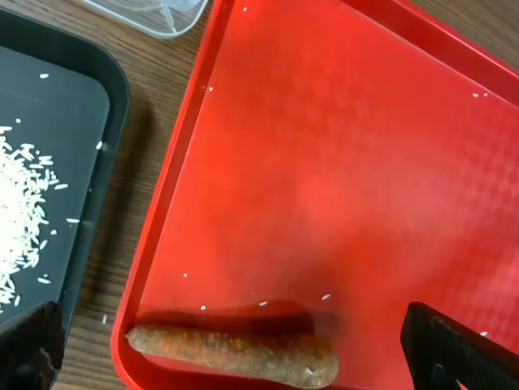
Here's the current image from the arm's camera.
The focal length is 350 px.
How far left/right, up/down and in/out from the fingertips is the black tray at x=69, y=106?
9.1 centimetres to the left, 3.1 centimetres up, 12.4 centimetres forward
